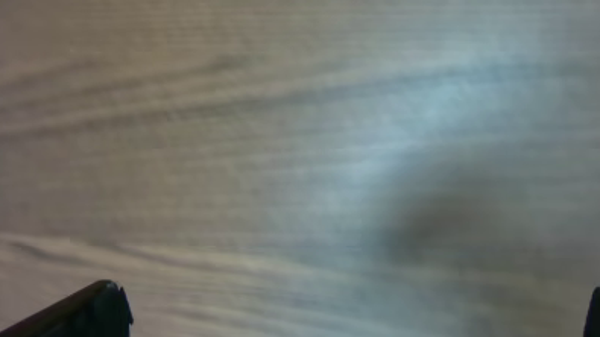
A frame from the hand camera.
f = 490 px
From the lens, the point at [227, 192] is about 31.3 cm away.
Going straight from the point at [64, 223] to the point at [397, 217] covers 22.0 cm.
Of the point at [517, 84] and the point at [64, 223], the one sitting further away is the point at [64, 223].
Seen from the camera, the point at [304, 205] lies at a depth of 29.9 cm.
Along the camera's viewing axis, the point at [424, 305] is 28.1 cm out.
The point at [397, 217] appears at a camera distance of 28.3 cm.
